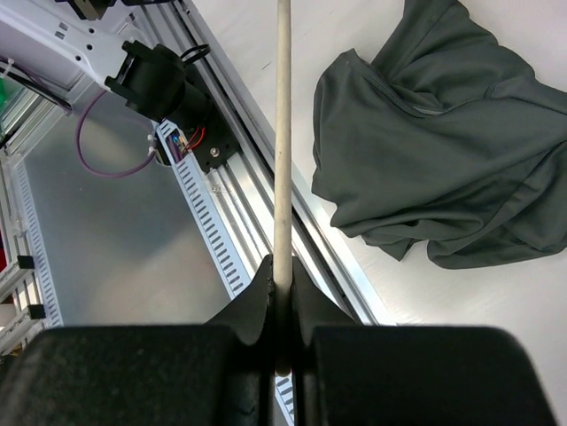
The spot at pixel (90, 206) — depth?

0.63 meters.

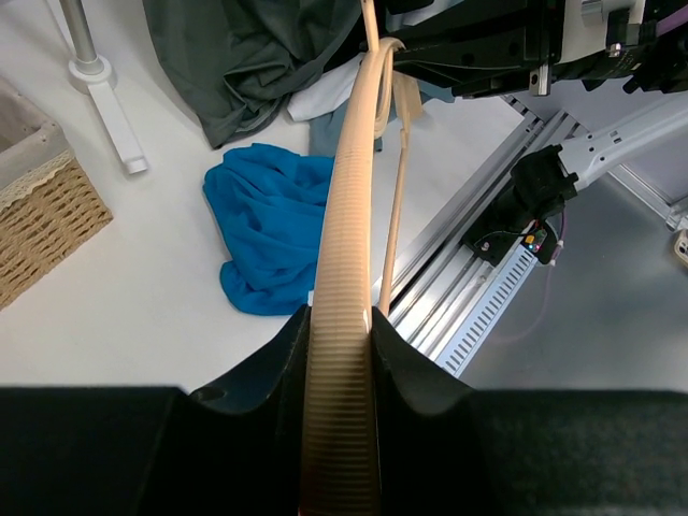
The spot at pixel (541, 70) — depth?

0.26 meters.

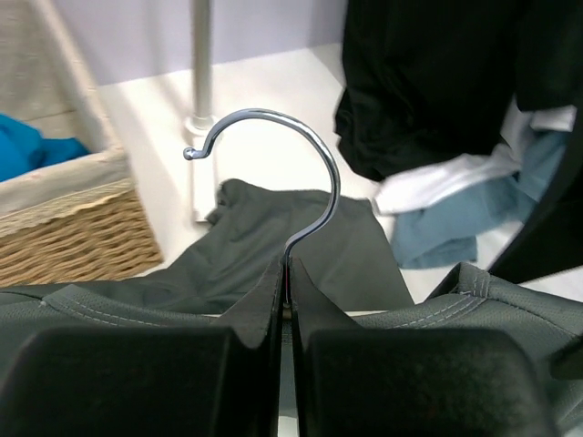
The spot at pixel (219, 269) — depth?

0.43 meters.

